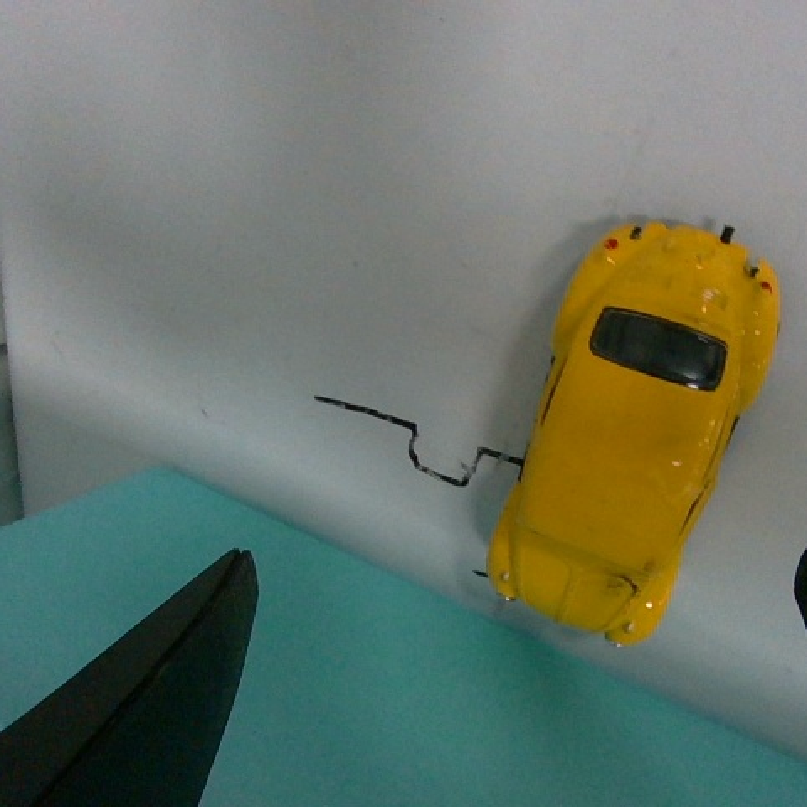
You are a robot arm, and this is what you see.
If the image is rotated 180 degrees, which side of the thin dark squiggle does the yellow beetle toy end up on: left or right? Left.
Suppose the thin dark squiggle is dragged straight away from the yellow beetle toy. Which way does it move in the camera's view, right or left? Left.
